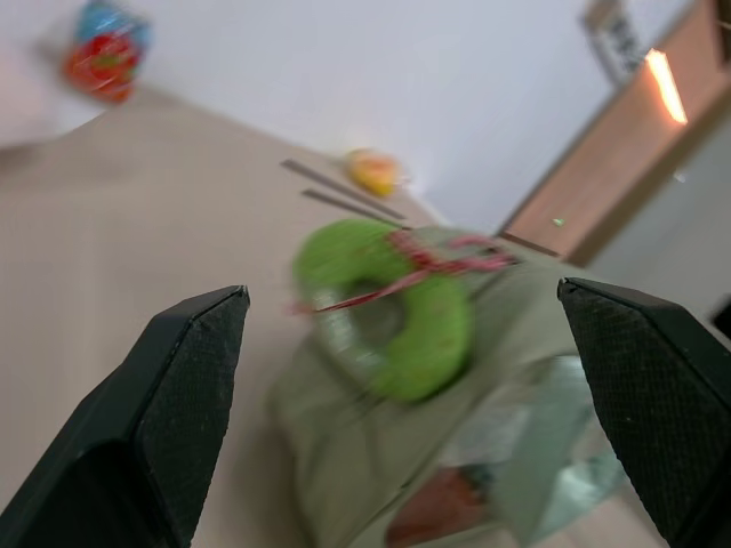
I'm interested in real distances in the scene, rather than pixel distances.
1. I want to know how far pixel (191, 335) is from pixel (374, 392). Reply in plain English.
The segment joining pixel (191, 335) and pixel (374, 392) has a length of 11.5 centimetres.
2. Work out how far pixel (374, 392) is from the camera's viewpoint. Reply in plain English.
Pixel (374, 392) lies at roughly 17.8 centimetres from the camera.
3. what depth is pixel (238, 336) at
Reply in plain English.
The depth of pixel (238, 336) is 9.9 centimetres.
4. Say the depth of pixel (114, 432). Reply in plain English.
The range from the camera to pixel (114, 432) is 5.6 centimetres.
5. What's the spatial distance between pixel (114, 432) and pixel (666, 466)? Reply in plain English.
The direct distance between pixel (114, 432) and pixel (666, 466) works out to 7.8 centimetres.
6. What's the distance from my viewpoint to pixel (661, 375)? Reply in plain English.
In this image, the depth of pixel (661, 375) is roughly 6.8 centimetres.
